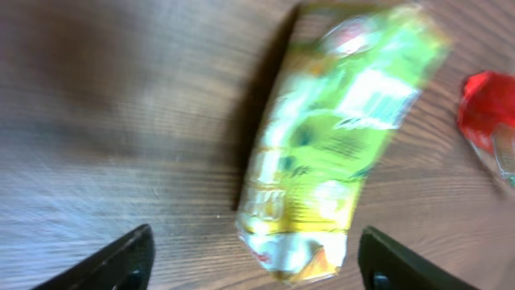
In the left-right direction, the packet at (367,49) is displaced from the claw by 4.4 cm to the right.
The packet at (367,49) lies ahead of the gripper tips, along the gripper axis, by 3.6 cm.
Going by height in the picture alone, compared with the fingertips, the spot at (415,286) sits lower.
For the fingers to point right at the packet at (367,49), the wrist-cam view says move up.
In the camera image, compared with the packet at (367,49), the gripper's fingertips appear lower.
